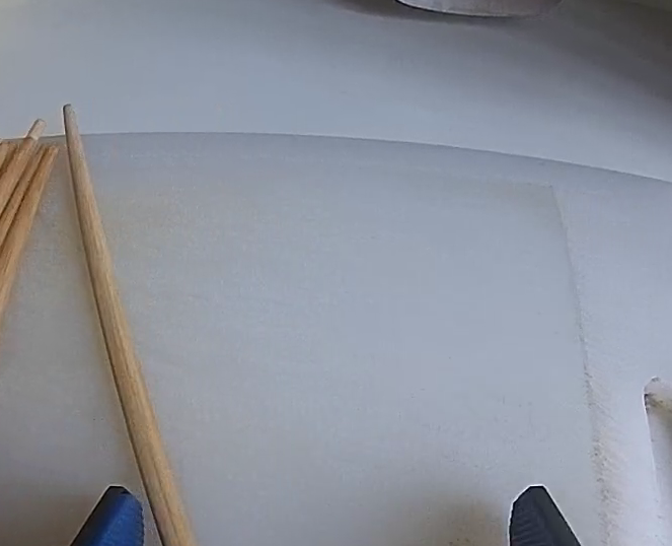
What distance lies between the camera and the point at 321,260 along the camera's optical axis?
171 mm

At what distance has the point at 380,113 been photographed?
0.242 metres

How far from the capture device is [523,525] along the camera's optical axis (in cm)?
10.4

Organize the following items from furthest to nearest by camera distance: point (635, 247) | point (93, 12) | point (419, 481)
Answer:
point (93, 12)
point (635, 247)
point (419, 481)

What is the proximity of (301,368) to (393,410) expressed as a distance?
2.4cm

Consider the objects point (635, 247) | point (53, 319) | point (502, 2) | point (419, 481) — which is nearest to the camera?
point (419, 481)

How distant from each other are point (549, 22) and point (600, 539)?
0.288 m

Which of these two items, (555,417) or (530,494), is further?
(555,417)

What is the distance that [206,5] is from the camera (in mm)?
327

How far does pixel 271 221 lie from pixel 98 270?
0.052 m

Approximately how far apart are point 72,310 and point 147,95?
130mm

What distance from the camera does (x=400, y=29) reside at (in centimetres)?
29.8

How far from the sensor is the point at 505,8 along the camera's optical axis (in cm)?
29.6

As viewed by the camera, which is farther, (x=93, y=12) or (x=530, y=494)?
(x=93, y=12)

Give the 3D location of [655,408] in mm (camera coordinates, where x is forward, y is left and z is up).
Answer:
(140, -81, -32)

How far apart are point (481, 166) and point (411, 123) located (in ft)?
0.153

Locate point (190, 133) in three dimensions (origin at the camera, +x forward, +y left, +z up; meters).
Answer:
(0.215, 0.051, 0.050)

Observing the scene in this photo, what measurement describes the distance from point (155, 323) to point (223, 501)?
5.3 centimetres

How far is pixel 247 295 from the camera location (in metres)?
0.162

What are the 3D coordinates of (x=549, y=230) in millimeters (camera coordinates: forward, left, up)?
(181, -64, 14)

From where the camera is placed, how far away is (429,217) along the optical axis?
18.4 cm

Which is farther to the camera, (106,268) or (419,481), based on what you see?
(106,268)

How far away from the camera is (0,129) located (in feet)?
0.814
